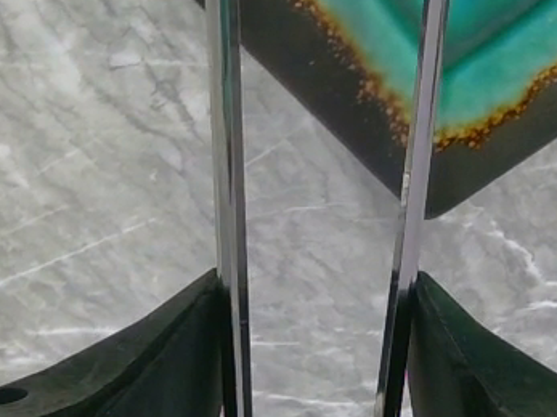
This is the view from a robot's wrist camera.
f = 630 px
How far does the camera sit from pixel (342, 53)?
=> 21.0 cm
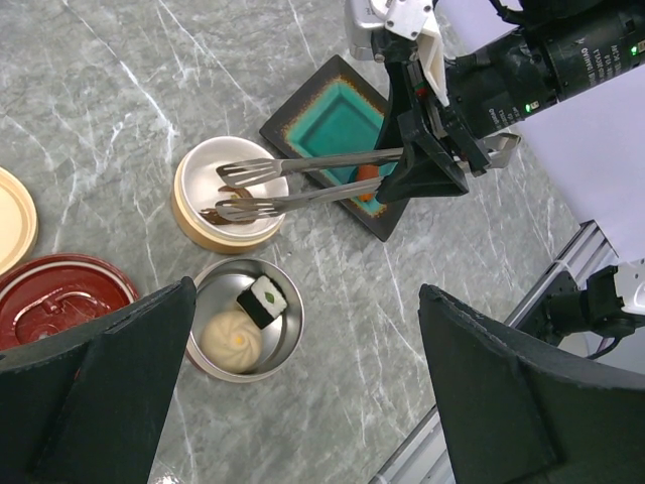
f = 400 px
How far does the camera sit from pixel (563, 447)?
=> 6.1 cm
